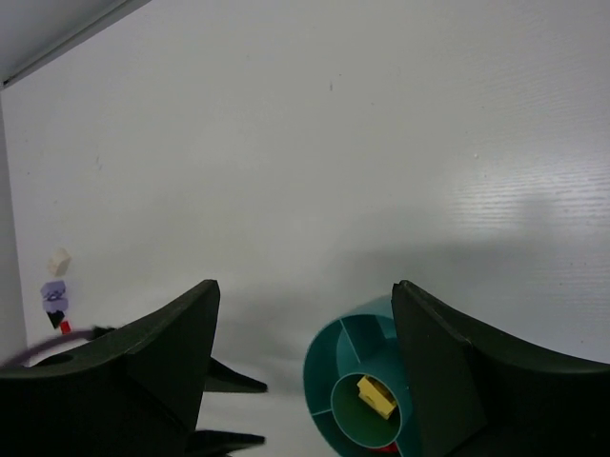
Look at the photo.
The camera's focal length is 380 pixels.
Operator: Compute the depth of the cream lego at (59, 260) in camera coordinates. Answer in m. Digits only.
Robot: 0.742
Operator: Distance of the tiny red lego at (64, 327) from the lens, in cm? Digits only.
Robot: 75.8
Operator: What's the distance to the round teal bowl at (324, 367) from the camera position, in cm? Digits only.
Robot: 39.3
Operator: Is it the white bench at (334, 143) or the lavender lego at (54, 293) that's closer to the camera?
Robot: white bench
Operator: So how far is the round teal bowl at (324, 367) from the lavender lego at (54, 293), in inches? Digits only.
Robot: 24.6
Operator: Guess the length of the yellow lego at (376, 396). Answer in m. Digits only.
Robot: 0.032
